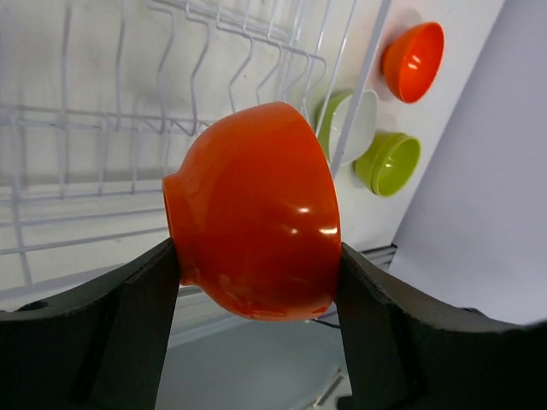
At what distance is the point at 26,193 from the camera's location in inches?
11.03

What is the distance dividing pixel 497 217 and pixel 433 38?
0.454 metres

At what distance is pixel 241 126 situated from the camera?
0.455 feet

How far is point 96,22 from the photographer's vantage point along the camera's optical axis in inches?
10.14

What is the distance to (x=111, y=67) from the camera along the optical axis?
0.279 m

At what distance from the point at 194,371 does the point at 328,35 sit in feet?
1.794

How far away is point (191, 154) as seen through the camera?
0.474 feet

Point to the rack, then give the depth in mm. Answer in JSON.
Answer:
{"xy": [85, 110], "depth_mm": 280}

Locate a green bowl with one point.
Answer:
[389,161]

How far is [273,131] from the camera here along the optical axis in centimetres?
13.2

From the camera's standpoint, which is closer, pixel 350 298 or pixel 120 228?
pixel 350 298

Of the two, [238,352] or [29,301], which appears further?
[238,352]

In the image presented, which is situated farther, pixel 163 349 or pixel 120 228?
pixel 120 228

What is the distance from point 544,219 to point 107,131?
2.657 ft

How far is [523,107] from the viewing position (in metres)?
0.702

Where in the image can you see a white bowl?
(357,125)

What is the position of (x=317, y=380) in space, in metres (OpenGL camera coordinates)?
(0.136, -0.519, -0.995)

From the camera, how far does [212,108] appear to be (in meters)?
0.358

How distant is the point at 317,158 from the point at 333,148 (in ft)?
1.271

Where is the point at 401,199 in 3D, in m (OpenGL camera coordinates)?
(0.307, 0.019, -0.795)
